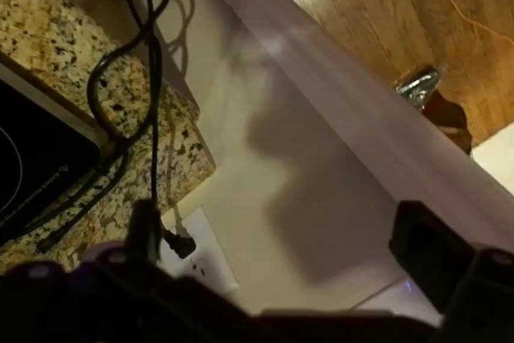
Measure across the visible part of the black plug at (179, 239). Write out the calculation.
Actual span ≈ 3.9 cm
Edges: (170, 230), (191, 253)
Apparent span = √((191 - 170)² + (253 - 230)²) = 31 px
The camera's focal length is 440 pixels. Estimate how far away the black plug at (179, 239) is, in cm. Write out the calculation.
Depth = focal length × actual span / apparent span = 440 × 3.9 / 31 = 55.4 cm
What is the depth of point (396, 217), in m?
0.16
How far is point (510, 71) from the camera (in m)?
2.31
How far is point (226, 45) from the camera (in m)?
0.67
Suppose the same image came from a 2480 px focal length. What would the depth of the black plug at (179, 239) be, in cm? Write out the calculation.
Depth = focal length × actual span / apparent span = 2480 × 3.9 / 31 = 312.0 cm
